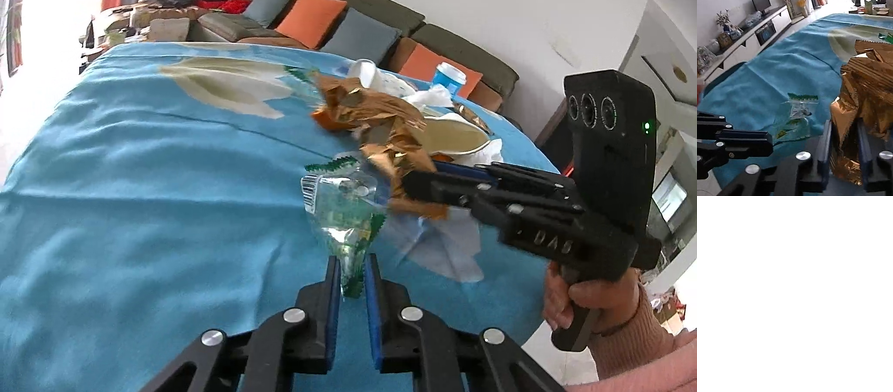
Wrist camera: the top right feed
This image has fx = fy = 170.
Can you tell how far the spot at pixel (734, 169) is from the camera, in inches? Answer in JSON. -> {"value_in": 7.2}
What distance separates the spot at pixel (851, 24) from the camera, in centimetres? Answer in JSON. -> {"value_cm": 33.1}
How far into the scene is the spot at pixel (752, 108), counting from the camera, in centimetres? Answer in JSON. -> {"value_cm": 23.3}
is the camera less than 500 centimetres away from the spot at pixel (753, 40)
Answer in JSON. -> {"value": true}
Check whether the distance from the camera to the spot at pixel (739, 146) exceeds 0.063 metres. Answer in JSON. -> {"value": true}
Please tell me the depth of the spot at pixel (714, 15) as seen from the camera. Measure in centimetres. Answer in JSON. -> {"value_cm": 178.8}
